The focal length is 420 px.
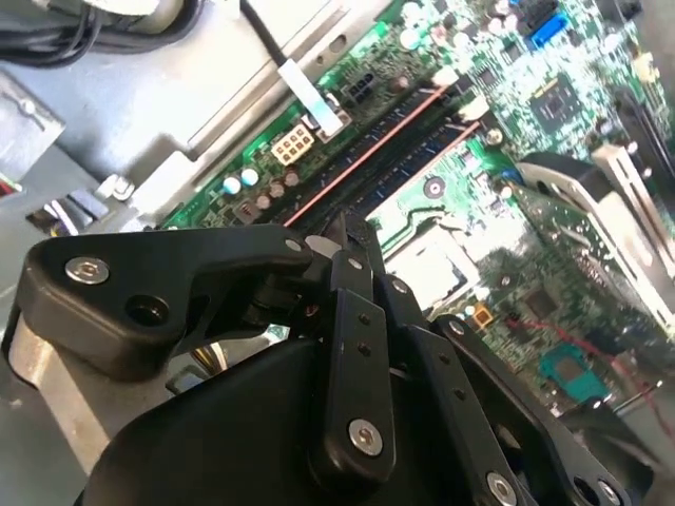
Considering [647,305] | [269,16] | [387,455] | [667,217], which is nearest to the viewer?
[387,455]

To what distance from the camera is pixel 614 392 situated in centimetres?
24.5

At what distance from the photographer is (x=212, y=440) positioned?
0.191 ft

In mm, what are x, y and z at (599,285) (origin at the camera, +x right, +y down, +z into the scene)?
(133, 17, 209)

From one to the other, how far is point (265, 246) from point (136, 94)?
0.150m

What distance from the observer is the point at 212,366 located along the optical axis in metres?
0.242

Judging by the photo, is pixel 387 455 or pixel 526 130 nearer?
pixel 387 455

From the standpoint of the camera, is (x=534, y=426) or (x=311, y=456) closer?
(x=311, y=456)

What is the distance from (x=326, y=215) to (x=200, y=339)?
13.2 cm

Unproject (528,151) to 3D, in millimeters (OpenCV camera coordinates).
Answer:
(101, -53, 218)

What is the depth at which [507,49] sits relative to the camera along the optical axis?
19.7 centimetres

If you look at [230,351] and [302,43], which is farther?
[230,351]

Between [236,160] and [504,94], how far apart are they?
0.137 m

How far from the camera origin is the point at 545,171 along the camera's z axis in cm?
17.4

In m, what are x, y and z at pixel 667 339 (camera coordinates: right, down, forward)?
(0.150, 0.040, 0.187)

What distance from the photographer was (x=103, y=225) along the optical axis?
0.216 meters

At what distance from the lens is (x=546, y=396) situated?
0.259 metres

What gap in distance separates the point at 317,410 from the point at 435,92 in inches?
5.77

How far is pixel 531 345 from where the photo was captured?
269mm

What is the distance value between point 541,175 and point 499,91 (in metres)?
0.053

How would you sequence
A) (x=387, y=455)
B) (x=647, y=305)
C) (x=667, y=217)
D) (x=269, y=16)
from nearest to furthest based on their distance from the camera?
(x=387, y=455)
(x=647, y=305)
(x=269, y=16)
(x=667, y=217)

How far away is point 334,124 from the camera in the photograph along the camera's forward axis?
182mm

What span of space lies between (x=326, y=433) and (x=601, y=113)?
22.8 cm
